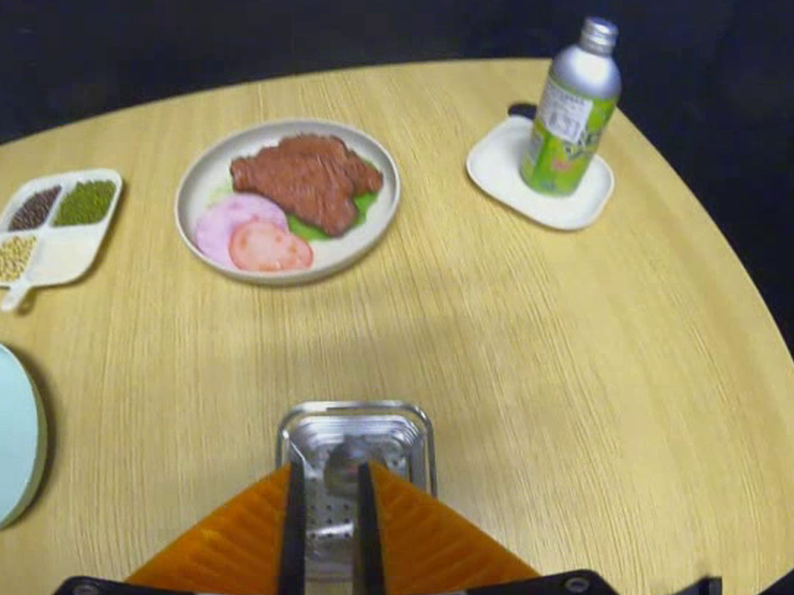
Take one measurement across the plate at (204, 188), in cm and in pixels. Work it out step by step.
Physical size ≈ 20.7 cm
Edge pixels: (176, 201), (397, 201)
Size in the image = 397 − 176 = 221 px
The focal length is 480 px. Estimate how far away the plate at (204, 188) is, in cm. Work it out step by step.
Distance = focal length × physical size ÷ size in the image = 480 × 20.7 ÷ 221 = 45.0 cm
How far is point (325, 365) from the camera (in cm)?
34.2
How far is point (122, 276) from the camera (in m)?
0.414
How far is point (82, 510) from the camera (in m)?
0.283
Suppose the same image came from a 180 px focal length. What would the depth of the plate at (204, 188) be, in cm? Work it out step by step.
Distance = focal length × physical size ÷ size in the image = 180 × 20.7 ÷ 221 = 16.9 cm
